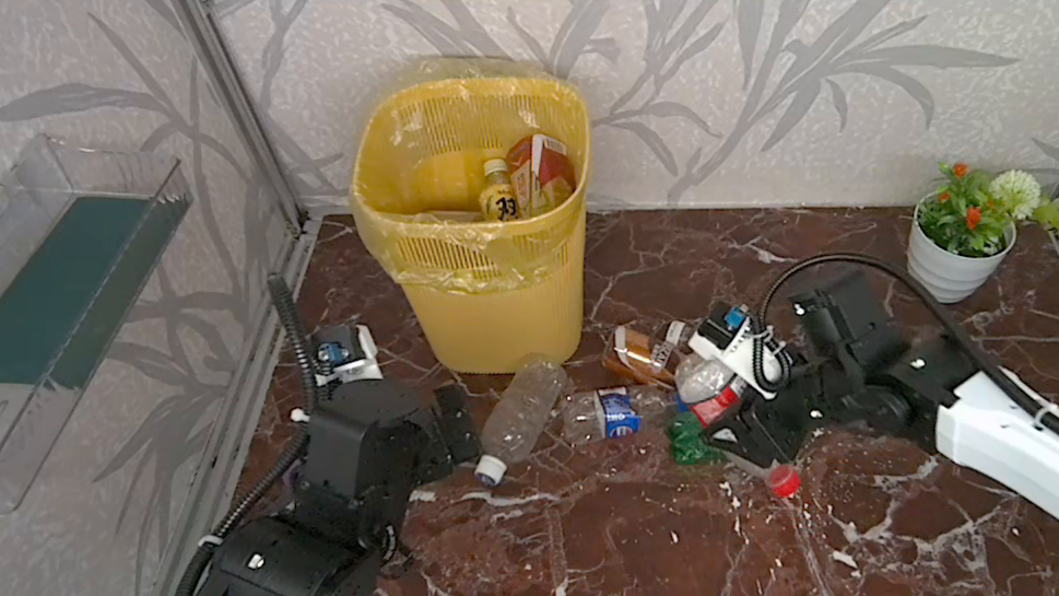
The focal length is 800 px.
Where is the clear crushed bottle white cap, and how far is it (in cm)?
(524, 415), 95.1 cm
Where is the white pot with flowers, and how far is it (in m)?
(961, 232), 1.052 m
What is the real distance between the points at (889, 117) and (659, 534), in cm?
66.5
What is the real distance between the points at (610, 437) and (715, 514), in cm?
15.2
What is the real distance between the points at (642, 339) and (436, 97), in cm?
38.5
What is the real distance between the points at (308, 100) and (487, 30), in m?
0.28
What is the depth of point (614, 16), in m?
1.02
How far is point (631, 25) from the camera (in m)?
1.03
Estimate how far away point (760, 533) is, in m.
0.92
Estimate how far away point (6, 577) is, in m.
0.73
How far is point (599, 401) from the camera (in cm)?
97.1
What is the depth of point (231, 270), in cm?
111.1
